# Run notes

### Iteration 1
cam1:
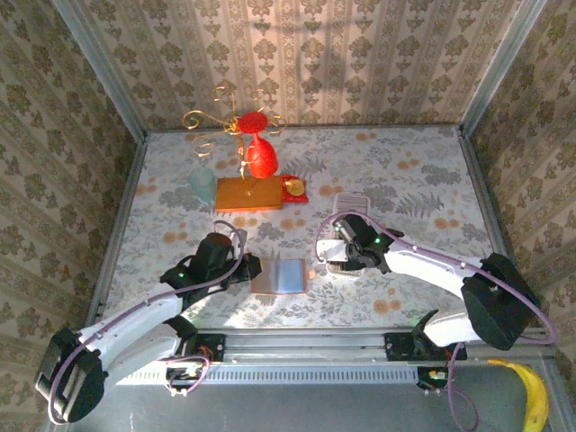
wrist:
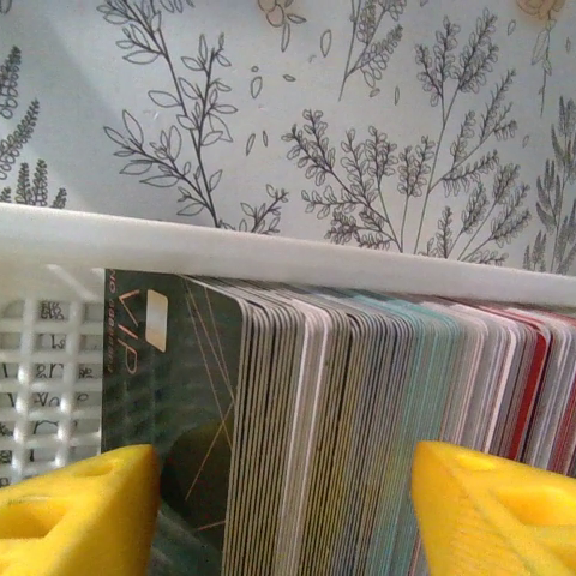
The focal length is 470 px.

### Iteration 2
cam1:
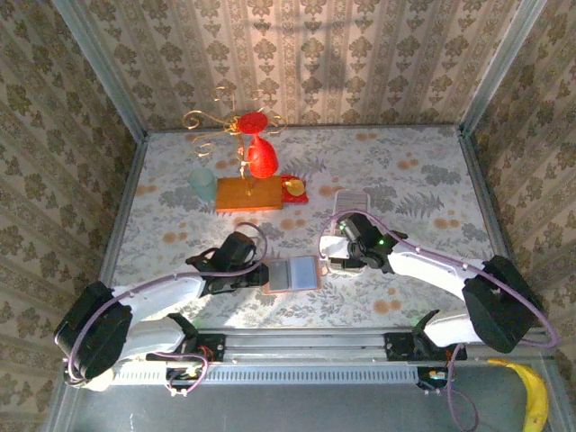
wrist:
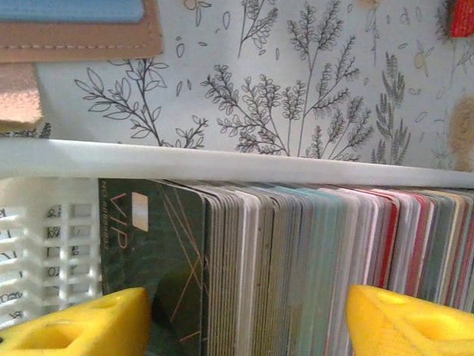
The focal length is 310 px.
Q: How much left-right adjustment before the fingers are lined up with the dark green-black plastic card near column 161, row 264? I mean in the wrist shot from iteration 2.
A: Left by 2.5 cm
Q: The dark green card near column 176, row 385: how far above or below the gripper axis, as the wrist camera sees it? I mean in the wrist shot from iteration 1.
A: Up by 2.0 cm
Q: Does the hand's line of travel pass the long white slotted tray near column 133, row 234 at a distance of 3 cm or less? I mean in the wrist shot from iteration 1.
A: Nope
